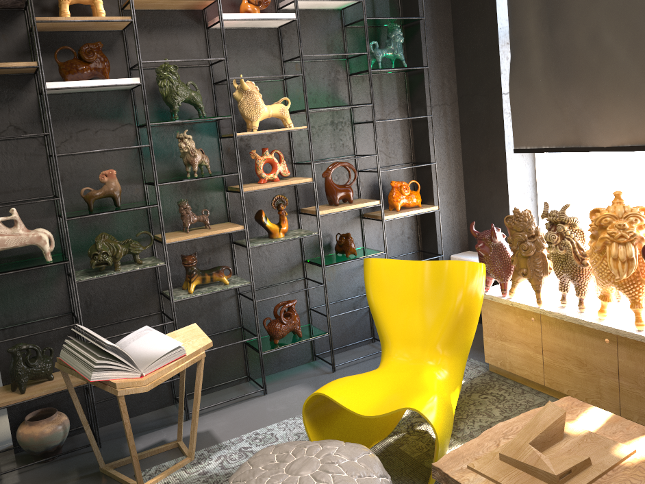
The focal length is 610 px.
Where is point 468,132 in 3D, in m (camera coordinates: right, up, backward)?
(1.07, 0.80, -4.42)

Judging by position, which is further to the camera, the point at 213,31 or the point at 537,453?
the point at 213,31

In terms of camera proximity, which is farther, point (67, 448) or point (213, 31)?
point (213, 31)

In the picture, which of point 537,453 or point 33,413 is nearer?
point 537,453

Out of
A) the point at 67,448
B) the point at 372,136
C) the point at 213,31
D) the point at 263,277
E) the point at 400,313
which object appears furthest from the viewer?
the point at 372,136

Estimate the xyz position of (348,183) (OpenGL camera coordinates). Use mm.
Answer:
(187, 415, -4273)

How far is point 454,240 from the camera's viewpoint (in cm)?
458

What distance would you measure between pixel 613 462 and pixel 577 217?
1.23 meters

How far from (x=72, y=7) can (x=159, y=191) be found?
1.12 metres

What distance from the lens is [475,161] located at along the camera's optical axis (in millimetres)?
4409

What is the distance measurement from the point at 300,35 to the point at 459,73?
1.34 meters

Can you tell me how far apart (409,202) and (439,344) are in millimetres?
1474

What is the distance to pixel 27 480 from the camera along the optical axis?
123 inches

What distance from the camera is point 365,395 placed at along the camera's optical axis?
2.84 metres

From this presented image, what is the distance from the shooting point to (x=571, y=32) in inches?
137

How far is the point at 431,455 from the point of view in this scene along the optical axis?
2977mm

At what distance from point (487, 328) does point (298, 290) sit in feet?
4.15

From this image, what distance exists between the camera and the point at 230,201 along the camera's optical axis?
385 centimetres

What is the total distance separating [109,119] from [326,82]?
1472 mm

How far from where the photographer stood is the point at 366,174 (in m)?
4.34

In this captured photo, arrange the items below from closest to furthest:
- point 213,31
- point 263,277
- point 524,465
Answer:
point 524,465 → point 213,31 → point 263,277

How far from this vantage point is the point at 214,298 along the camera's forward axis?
3880mm

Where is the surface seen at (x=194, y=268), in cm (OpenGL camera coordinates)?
(-76, -15, -359)
